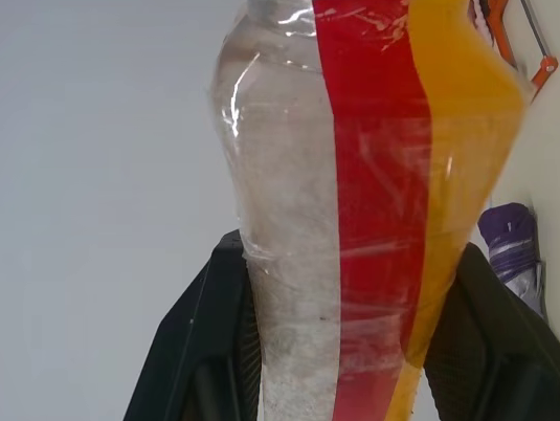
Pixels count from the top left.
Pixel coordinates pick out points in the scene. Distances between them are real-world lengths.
[request] Next, the distance between point column 520, row 256 and point column 251, row 326.
[reply] 44.5 cm
[request] Next, the distance between point column 556, row 264 and point column 425, row 243.
[reply] 42.6 cm
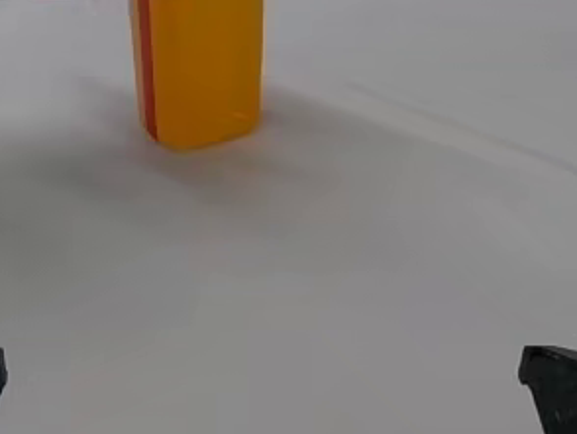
[request] Next, the distance between point column 275, row 230 and the orange drink at column 199, row 59.
[reply] 9.7 cm
[request] Next, the distance between point column 291, row 179 and point column 420, row 107.
[reply] 10.3 cm
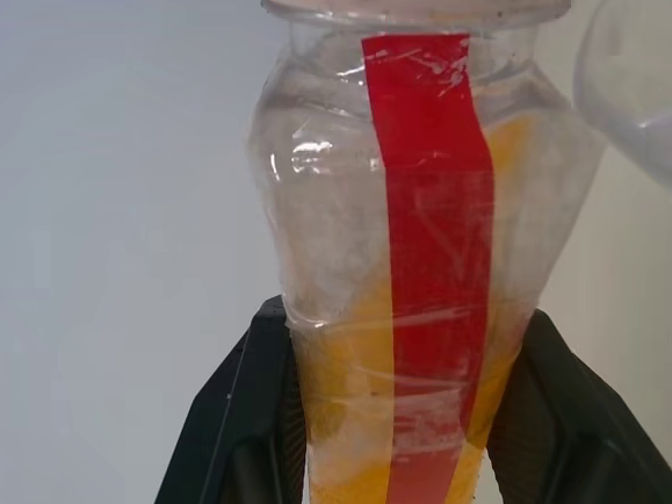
[request] Next, the distance between point column 460, row 488 and point column 410, row 396.
[reply] 2.3 cm
[request] Next, the distance between point column 348, row 426 and point column 433, row 276.
[reply] 2.8 cm
